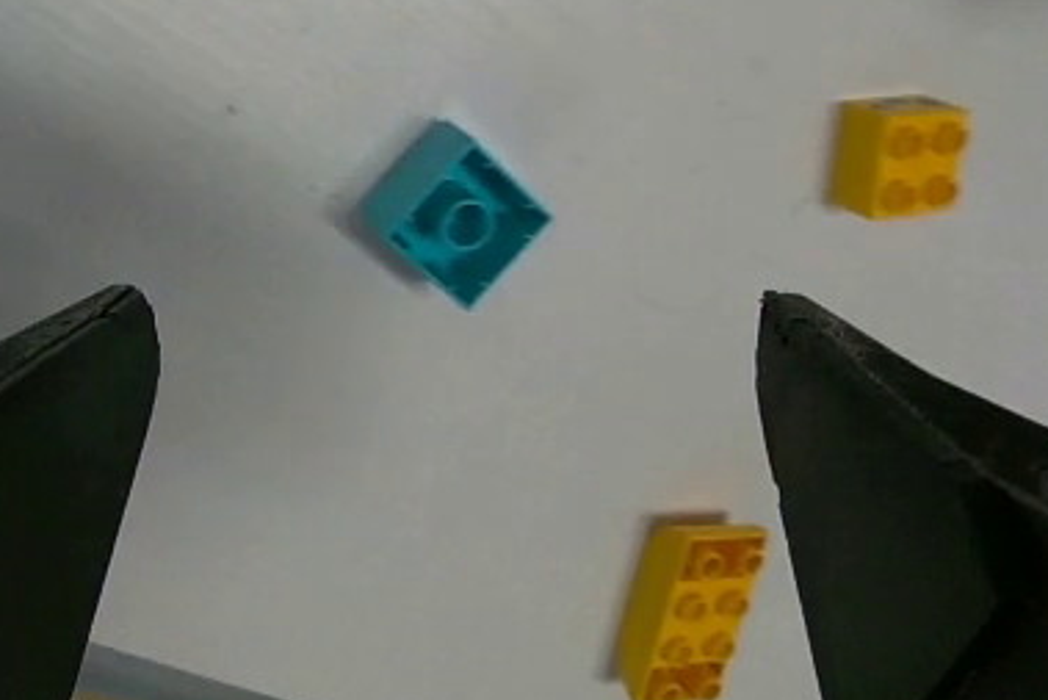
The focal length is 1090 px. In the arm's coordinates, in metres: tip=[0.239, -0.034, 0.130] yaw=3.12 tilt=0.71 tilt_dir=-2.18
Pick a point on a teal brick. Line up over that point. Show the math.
Teal brick: at (457, 214)
Going straight down, the gripper lands at: (250, 123)
Offset right in the picture ≈ 0.046 m
Offset up in the picture ≈ -0.024 m
Picture right, in the arm's axes = (cos(yaw), sin(yaw)) = (cos(3.12), sin(3.12)) = (-1.000, 0.022)
Picture up, in the arm's axes = (-sin(yaw), cos(yaw)) = (-0.022, -1.000)
Move = offset right · picture right + offset up · picture up = 0.046 · (-1.000, 0.022) + (-0.024) · (-0.022, -1.000) = (-0.045, 0.025) m
Target = tip + move = (0.239, -0.034) + (-0.045, 0.025) = (0.194, -0.009) m
Length of the move = √((-0.045)² + 0.025²) = 0.051 m
Lined up before the move (within 0.02 m)? 0.051 ≥ 0.02, so no
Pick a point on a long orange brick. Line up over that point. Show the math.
Long orange brick: at (692, 604)
Going straight down, the gripper lands at: (250, 123)
Offset right in the picture ≈ 0.120 m
Offset up in the picture ≈ -0.160 m
Picture right, in the arm's axes = (cos(yaw), sin(yaw)) = (cos(3.12), sin(3.12)) = (-1.000, 0.022)
Picture up, in the arm's axes = (-sin(yaw), cos(yaw)) = (-0.022, -1.000)
Move = offset right · picture right + offset up · picture up = 0.120 · (-1.000, 0.022) + (-0.160) · (-0.022, -1.000) = (-0.116, 0.163) m
Target = tip + move = (0.239, -0.034) + (-0.116, 0.163) = (0.123, 0.129) m
Length of the move = √((-0.116)² + 0.163²) = 0.200 m
Lined up before the move (within 0.02 m)? 0.200 ≥ 0.02, so no
